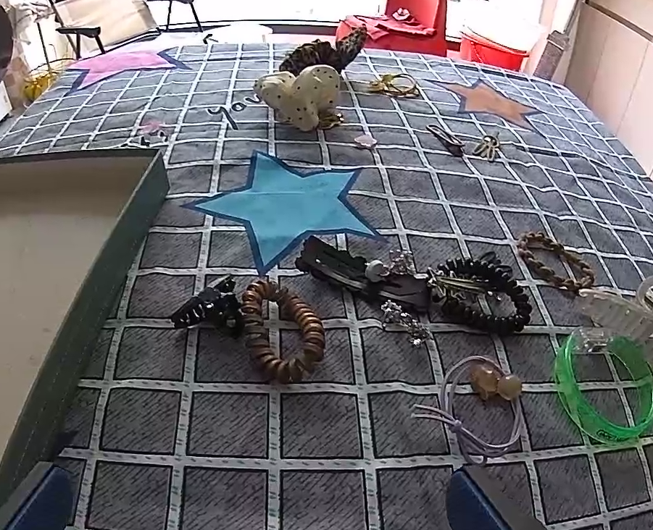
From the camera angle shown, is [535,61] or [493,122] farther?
[535,61]

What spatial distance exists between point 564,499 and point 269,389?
0.537 ft

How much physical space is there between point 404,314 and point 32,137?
413 mm

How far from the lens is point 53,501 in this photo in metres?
0.08

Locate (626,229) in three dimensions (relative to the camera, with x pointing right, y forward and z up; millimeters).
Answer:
(286, 356, 46)

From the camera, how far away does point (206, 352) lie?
8.72 inches

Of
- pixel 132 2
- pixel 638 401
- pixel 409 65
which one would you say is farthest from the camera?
pixel 132 2

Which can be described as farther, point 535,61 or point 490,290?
point 535,61

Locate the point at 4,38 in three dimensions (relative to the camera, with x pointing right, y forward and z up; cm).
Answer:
(-123.3, 131.2, 101.3)

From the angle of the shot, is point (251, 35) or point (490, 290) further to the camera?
point (251, 35)

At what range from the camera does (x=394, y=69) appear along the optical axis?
1.803ft

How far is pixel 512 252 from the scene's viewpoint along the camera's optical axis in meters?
0.31

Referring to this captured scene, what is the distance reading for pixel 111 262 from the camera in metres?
0.23

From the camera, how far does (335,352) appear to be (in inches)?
9.06

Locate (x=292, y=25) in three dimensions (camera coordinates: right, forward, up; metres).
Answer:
(-0.119, 1.954, 1.171)

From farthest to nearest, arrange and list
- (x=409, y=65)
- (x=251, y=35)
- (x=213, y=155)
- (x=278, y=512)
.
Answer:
(x=251, y=35) > (x=409, y=65) > (x=213, y=155) > (x=278, y=512)

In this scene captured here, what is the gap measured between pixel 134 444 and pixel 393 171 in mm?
274

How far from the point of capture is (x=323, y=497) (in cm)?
17.5

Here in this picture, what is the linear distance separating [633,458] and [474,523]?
0.613ft

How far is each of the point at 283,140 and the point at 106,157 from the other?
15.0 centimetres

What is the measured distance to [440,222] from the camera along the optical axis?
0.32m

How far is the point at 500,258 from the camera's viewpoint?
0.980ft

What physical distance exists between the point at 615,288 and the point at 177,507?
329mm
